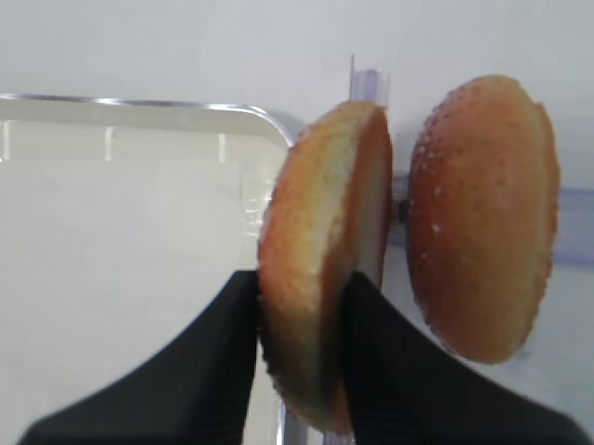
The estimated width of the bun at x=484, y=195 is 4.4 cm.
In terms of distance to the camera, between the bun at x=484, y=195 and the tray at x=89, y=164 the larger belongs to the tray.
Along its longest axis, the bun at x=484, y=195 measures 8.7 cm.
